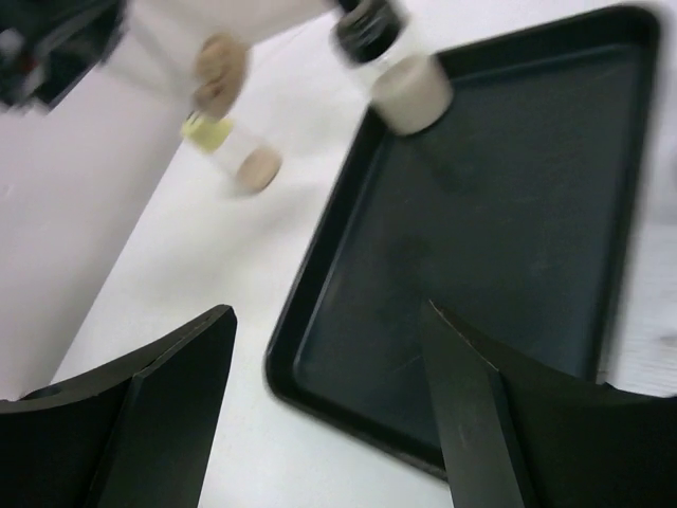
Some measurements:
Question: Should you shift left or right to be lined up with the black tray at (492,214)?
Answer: Right.

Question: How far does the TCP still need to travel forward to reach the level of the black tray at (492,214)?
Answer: 0.140 m.

